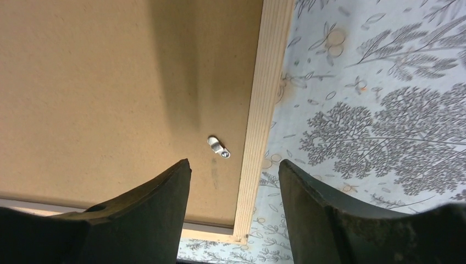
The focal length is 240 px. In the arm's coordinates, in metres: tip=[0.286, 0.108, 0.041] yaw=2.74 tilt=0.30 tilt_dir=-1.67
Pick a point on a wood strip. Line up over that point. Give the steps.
Wood strip: pixel (254, 151)
Where the gripper would land: (238, 136)
Error right in the image ≈ 0.013 m
Error up in the image ≈ -0.010 m
Image right, in the arm's axes = (cos(yaw), sin(yaw)) = (cos(2.74), sin(2.74)) = (-0.920, 0.391)
Image up, in the arm's axes = (-sin(yaw), cos(yaw)) = (-0.391, -0.920)
Move = error right × image right + error up × image up = 0.013 × (-0.920, 0.391) + (-0.010) × (-0.391, -0.920) = (-0.008, 0.014) m
Target = tip + move = (0.286, 0.108) + (-0.008, 0.014) = (0.278, 0.122) m
Distance to move = √((-0.008)² + 0.014²) = 0.016 m
Lined up before the move (within 0.02 m)? 0.016 < 0.02, so yes
